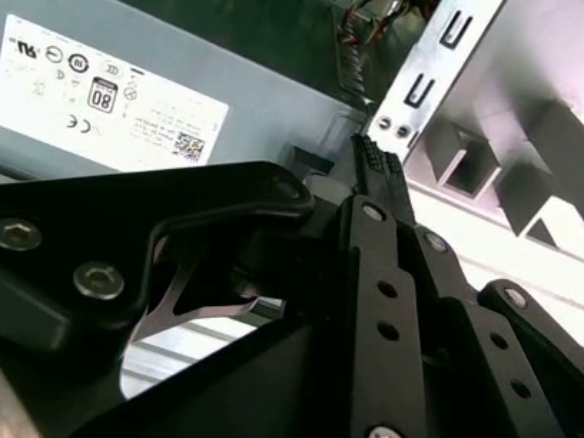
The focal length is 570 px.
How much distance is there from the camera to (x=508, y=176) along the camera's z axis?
1.266 ft

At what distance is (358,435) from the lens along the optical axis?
0.06 meters

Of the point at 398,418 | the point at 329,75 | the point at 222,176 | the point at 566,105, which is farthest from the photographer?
the point at 566,105

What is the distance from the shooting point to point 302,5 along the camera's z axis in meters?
0.29

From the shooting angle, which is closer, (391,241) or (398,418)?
(398,418)

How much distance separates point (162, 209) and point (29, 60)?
133 millimetres

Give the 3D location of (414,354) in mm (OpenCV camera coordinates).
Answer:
(18, 20, 82)

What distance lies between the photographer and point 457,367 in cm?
9.3

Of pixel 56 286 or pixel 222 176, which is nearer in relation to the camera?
pixel 56 286

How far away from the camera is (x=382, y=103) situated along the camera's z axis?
18.4 cm

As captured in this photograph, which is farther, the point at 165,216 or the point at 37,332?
the point at 165,216

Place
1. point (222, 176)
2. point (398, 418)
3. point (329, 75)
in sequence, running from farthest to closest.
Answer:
point (329, 75) → point (222, 176) → point (398, 418)

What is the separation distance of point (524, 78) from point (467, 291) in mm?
277

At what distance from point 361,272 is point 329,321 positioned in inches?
0.40

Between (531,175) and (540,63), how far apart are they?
74 mm

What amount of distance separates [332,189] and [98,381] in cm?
8.1

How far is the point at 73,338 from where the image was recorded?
0.07 meters

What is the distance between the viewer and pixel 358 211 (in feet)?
0.41

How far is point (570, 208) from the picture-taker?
0.40 metres

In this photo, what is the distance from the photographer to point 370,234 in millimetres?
116

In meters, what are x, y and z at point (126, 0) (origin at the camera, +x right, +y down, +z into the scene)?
(-0.054, -0.072, 0.188)

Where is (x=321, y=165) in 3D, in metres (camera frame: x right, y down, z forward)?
(0.011, -0.020, 0.207)

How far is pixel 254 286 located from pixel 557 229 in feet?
1.17
